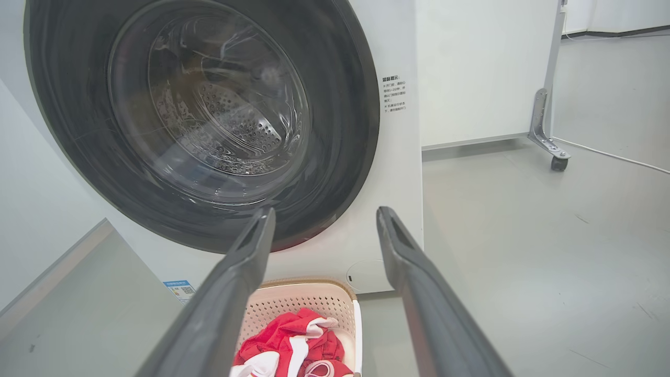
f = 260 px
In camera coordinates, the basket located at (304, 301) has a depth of 53.4 cm.
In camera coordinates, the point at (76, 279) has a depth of 101.8 cm.
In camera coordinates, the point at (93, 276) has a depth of 100.8 cm.
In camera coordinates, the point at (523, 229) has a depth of 73.1 cm.
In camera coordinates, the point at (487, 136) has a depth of 102.1 cm.
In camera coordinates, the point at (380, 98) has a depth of 36.5 cm.
